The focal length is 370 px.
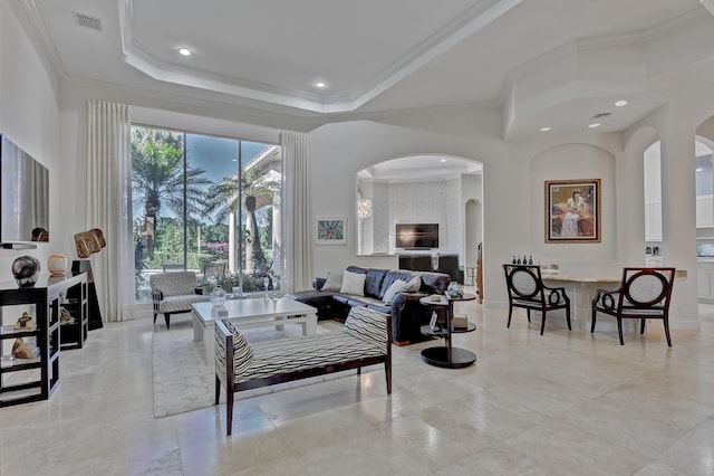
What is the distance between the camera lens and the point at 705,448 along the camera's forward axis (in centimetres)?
229

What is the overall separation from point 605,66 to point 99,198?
7455mm

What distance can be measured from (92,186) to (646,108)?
333 inches

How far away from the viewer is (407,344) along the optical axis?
4.60 m

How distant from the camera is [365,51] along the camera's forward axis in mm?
5426

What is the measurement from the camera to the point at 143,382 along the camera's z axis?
344 cm

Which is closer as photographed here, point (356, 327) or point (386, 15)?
point (356, 327)

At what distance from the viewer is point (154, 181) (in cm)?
679

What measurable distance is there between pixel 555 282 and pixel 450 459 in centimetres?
430

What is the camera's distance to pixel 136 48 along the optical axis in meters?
5.24

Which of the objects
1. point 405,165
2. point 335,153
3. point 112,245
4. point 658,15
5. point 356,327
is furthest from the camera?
point 405,165

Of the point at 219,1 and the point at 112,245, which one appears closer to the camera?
the point at 219,1

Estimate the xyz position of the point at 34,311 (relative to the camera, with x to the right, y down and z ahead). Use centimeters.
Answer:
(-392, 89, 451)

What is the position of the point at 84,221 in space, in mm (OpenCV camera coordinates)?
(-4276, -254, 5820)

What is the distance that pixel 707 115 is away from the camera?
512 centimetres

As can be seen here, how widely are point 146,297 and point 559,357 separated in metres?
6.49

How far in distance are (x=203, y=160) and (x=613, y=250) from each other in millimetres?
7802

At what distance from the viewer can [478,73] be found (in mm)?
5609

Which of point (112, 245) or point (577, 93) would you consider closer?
point (577, 93)

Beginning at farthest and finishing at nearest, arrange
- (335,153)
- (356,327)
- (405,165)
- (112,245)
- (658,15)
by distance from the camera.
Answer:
(405,165) > (335,153) > (112,245) > (658,15) > (356,327)

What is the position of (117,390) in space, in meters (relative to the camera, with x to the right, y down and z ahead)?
(-2.10, 1.33, 3.25)

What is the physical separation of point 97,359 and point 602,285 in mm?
6447

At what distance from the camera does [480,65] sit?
5.33 m
